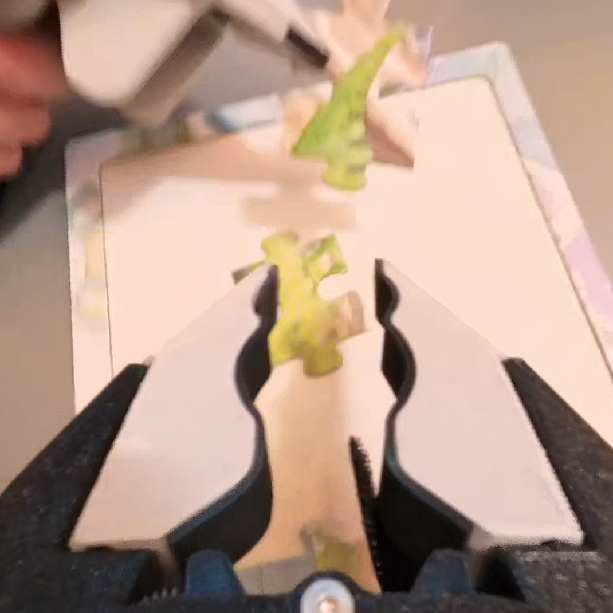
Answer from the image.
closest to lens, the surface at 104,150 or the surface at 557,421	the surface at 557,421
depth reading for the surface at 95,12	14.5 cm
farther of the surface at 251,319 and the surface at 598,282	the surface at 598,282
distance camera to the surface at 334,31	15.5 cm
